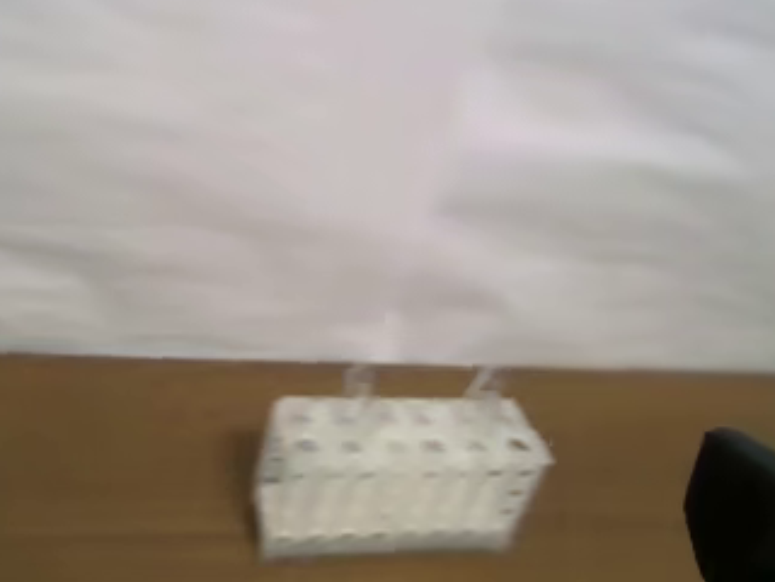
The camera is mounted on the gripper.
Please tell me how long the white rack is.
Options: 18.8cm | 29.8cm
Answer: 18.8cm
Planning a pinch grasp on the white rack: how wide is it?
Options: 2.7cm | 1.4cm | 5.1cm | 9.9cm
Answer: 9.9cm
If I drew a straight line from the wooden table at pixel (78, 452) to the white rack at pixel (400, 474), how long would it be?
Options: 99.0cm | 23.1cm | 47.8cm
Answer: 23.1cm
